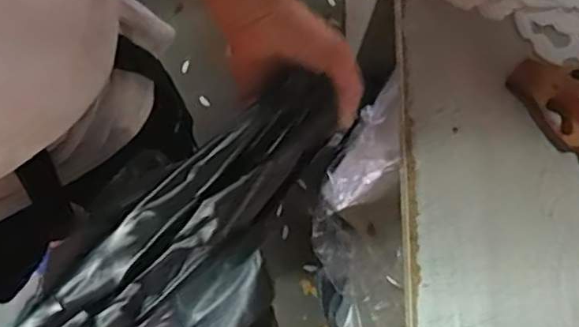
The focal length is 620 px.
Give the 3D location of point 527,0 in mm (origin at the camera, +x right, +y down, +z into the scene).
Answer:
(241, -168, 662)

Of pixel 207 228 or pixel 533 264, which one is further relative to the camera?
pixel 533 264

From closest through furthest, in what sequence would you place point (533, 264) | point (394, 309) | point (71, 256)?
point (71, 256)
point (533, 264)
point (394, 309)

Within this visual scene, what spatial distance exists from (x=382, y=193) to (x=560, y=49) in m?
0.404

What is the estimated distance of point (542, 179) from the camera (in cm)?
65.5

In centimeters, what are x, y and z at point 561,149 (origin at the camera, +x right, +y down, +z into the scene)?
(27.1, -1.4, 65.4)

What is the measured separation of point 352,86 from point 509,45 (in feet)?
0.916

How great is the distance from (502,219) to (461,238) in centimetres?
4.6

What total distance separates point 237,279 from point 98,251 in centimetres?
10.3

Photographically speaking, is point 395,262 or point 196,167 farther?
point 395,262

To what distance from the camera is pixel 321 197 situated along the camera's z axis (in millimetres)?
1086

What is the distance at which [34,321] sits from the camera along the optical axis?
17.21 inches

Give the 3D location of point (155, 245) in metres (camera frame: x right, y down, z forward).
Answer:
(-0.098, 0.059, 0.441)

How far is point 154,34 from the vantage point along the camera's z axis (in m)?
0.596

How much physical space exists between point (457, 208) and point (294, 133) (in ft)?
0.855

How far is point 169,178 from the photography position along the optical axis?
0.453 metres

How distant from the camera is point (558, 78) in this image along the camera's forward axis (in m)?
0.658

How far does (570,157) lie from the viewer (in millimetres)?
656

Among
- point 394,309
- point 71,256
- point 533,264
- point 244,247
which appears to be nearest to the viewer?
point 71,256

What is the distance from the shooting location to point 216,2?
0.464 metres

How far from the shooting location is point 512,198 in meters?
0.651

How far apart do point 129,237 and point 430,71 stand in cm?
39.2

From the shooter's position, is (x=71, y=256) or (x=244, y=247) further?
(x=244, y=247)
